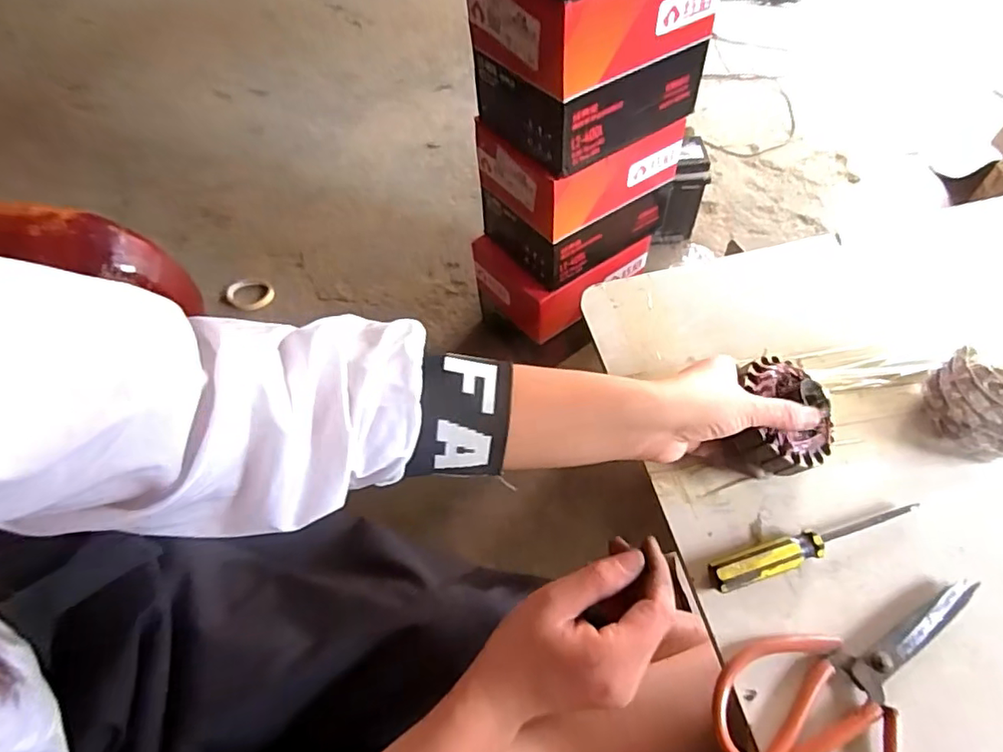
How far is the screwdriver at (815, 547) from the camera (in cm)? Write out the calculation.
Edges: (709, 580), (916, 505)
Physical size parallel to the image plane ≈ 15.7 cm
Apparent size = √((916 − 709)² + (580 − 505)²) = 220 px
Focal length ≈ 560 px
Depth = focal length × physical size / apparent size = 560 × 15.7 / 220 = 40.0 cm
